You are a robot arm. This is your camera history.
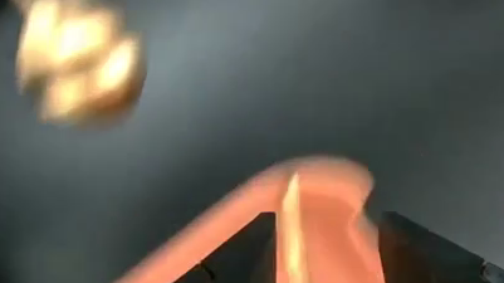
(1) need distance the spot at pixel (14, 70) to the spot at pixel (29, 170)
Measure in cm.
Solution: About 4.7 cm apart.
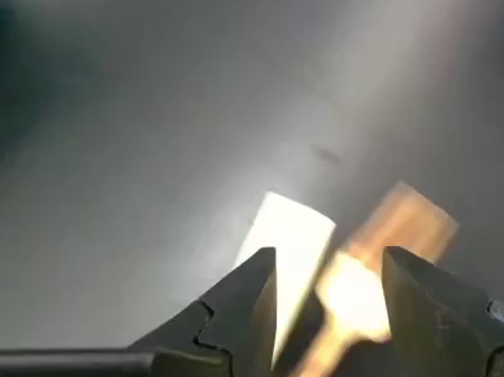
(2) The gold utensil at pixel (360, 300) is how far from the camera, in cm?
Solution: 13.8 cm.
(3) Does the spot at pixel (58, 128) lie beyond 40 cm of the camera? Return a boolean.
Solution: False
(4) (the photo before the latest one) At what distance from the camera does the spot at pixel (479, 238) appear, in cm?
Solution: I'd estimate 23.6 cm.
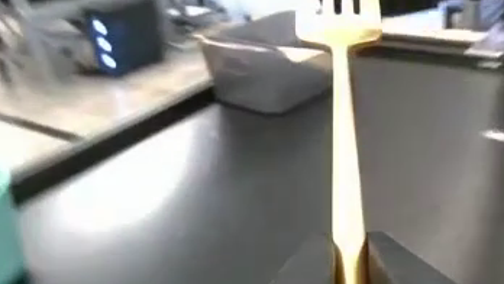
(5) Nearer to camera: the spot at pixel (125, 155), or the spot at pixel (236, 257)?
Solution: The spot at pixel (236, 257) is nearer the lens.
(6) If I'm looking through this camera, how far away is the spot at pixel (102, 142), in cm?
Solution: Approximately 55.2 cm.
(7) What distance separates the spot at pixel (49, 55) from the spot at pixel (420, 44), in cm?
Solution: About 320.0 cm.
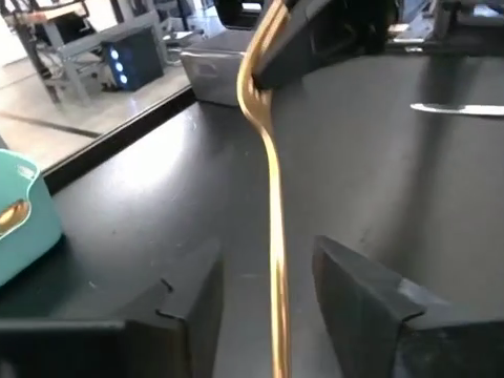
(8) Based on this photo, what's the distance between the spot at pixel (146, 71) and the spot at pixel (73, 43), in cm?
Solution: Best guess: 69.6 cm.
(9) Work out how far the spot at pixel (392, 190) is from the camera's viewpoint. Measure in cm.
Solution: The depth is 33.7 cm.
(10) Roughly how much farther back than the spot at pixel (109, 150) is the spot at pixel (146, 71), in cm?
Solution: My estimate is 289.8 cm.
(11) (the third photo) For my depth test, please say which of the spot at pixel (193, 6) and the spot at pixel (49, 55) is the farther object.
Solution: That would be the spot at pixel (193, 6).
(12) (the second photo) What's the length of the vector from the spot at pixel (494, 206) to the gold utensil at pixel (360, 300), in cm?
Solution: It comes to 6.1 cm.
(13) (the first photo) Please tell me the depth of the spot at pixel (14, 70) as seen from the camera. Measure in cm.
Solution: Somewhere near 20.1 cm.
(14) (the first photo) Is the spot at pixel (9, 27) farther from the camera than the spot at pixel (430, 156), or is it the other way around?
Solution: Probably the spot at pixel (430, 156).
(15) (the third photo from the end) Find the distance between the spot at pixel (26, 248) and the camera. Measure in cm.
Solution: 15.8 cm, roughly.
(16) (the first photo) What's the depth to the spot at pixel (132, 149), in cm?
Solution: I'd say 20.7 cm.
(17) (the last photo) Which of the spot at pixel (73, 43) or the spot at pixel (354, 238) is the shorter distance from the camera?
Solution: I'd say the spot at pixel (354, 238).
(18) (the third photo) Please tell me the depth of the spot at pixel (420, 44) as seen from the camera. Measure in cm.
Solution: Estimated at 77.0 cm.
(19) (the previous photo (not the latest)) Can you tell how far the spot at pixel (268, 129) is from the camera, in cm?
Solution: Depth: 56.9 cm.
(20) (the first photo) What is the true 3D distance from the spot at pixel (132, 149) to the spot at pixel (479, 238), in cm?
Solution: My estimate is 20.9 cm.
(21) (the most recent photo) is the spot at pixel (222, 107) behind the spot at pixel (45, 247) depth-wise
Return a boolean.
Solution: True
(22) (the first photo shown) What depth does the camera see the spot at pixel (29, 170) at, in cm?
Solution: Close to 19.9 cm.
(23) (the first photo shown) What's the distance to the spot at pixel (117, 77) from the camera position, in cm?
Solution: I'd estimate 20.4 cm.
